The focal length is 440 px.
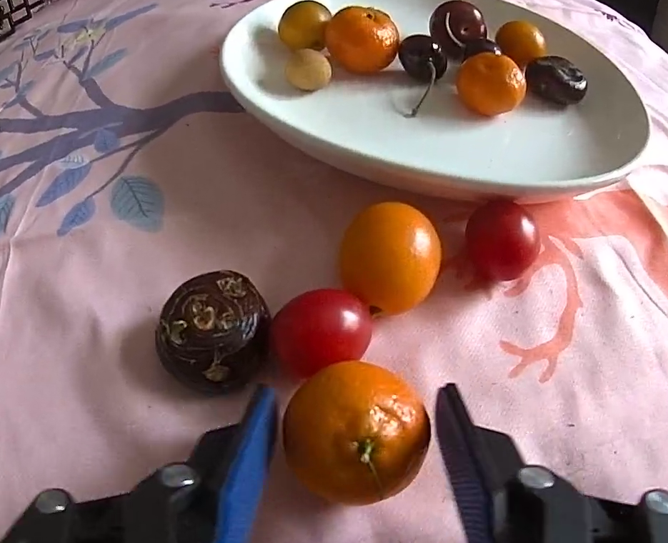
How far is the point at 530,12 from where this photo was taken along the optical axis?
0.906 ft

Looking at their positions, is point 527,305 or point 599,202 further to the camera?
point 599,202

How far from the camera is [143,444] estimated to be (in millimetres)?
127

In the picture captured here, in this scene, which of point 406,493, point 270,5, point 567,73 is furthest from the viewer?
point 270,5

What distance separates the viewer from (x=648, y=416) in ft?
0.429

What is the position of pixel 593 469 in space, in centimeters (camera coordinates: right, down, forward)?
(8.9, 6.8, 12.1)

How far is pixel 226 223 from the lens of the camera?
0.183m

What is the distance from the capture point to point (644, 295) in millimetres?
164

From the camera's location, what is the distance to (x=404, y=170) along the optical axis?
154 millimetres

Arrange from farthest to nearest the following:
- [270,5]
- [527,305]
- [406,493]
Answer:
[270,5] → [527,305] → [406,493]

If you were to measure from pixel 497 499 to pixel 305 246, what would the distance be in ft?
0.412

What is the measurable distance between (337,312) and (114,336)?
0.086 m

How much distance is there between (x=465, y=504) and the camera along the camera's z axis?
3.25 inches

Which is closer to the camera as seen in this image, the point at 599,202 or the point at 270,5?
the point at 599,202

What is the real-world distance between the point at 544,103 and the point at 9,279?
1.024ft

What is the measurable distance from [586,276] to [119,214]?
0.697 ft

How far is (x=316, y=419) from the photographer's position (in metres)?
0.103

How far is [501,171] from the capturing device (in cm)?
19.8

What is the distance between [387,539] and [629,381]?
11.1 centimetres

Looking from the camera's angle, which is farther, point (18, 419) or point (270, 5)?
point (270, 5)

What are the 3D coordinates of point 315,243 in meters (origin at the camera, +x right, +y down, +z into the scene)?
(-0.007, -0.011, 0.177)

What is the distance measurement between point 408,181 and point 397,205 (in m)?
0.015

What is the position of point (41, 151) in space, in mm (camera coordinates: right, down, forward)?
(-181, -74, 220)
